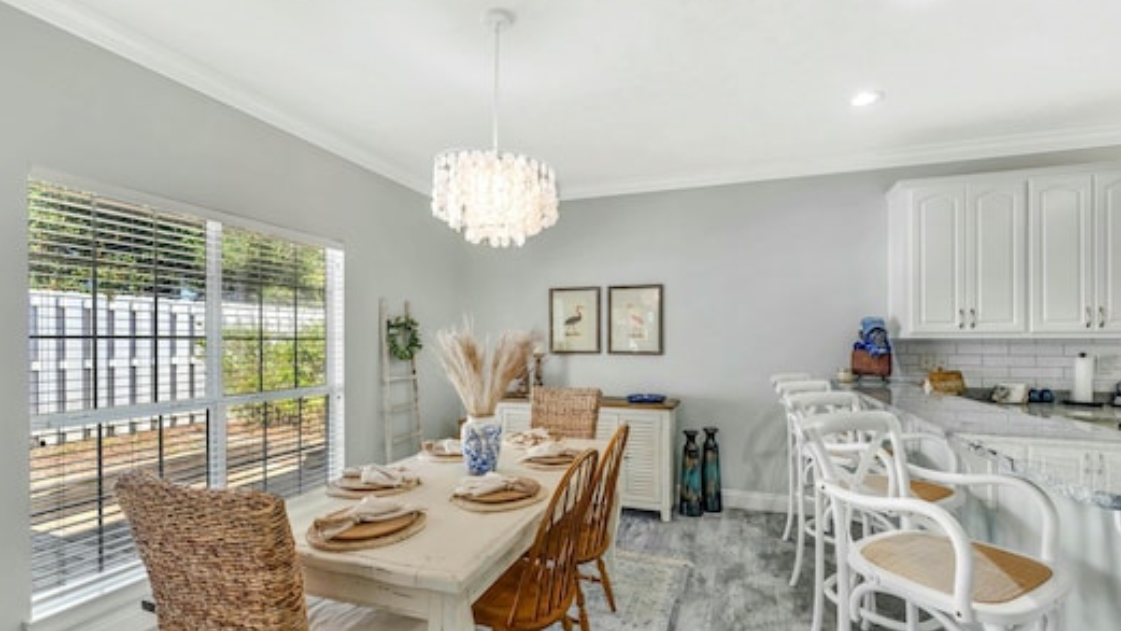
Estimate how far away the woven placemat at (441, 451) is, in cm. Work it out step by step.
Endpoints: (419, 453), (462, 449)
Actual size ≈ 20.2 cm
Apparent size = √((462 - 419)² + (453 - 449)²) = 43 px
Focal length ≈ 510 px
Depth = focal length · actual size / apparent size = 510 · 20.2 / 43 = 239.6 cm
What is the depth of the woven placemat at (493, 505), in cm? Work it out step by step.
Endpoints: (452, 501), (543, 498)
Actual size ≈ 30.5 cm
Apparent size = √((543 - 452)² + (501 - 498)²) = 91 px
Depth = focal length · actual size / apparent size = 510 · 30.5 / 91 = 170.9 cm
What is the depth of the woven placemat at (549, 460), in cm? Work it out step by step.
Endpoints: (522, 463), (577, 453)
Actual size ≈ 24.4 cm
Apparent size = √((577 - 522)² + (463 - 453)²) = 56 px
Depth = focal length · actual size / apparent size = 510 · 24.4 / 56 = 222.2 cm
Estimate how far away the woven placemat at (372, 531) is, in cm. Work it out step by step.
Endpoints: (306, 537), (422, 526)
Actual size ≈ 32.7 cm
Apparent size = √((422 - 306)² + (537 - 526)²) = 117 px
Depth = focal length · actual size / apparent size = 510 · 32.7 / 117 = 142.5 cm
